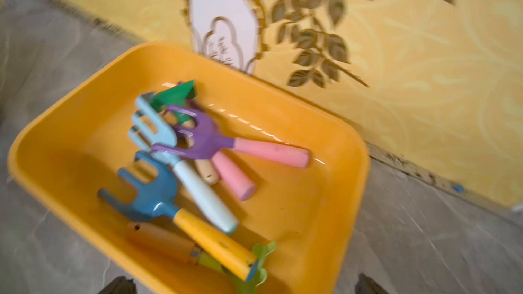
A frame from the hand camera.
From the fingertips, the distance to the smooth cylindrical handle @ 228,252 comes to 154 mm.
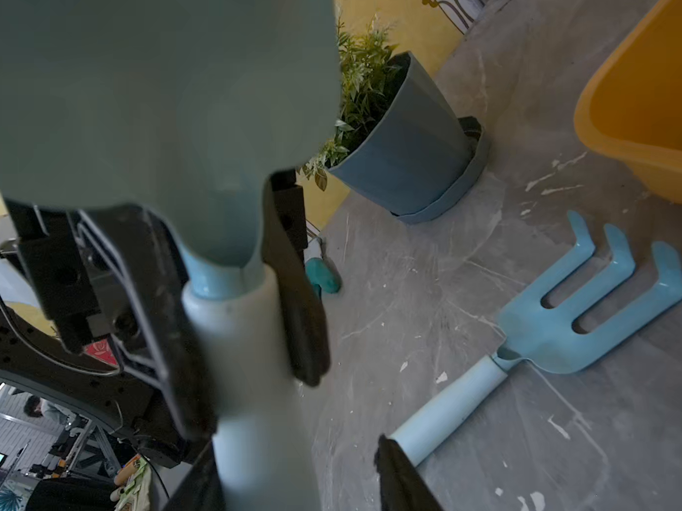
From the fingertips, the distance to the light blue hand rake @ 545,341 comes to 200 mm.
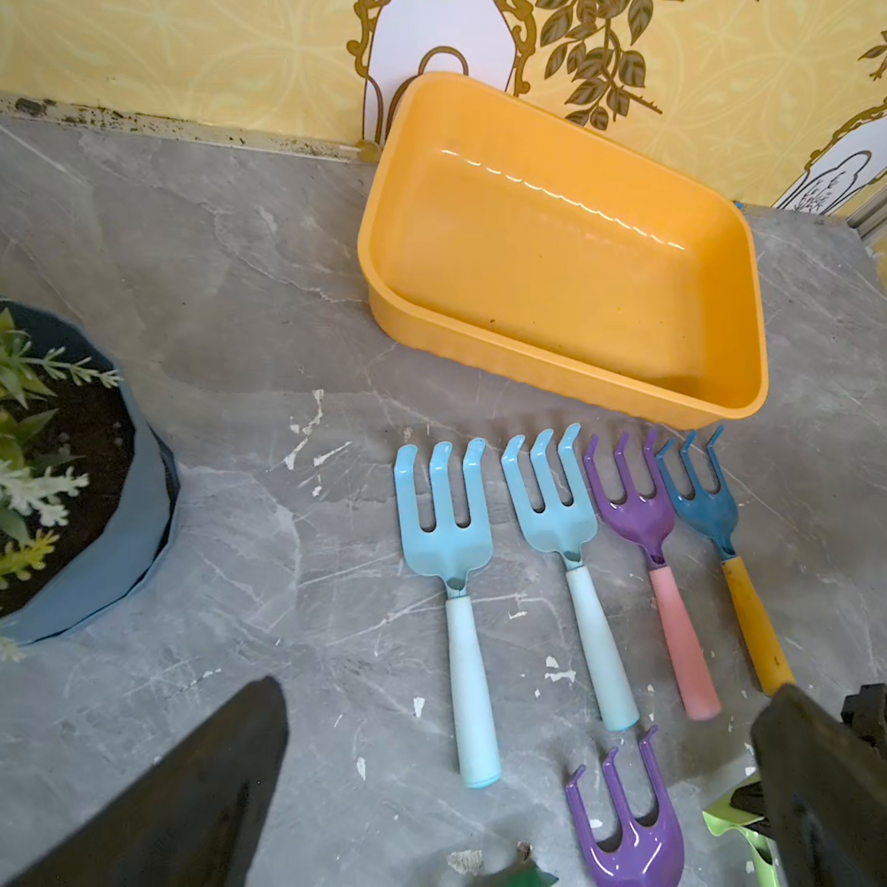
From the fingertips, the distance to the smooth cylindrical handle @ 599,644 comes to 277 mm.
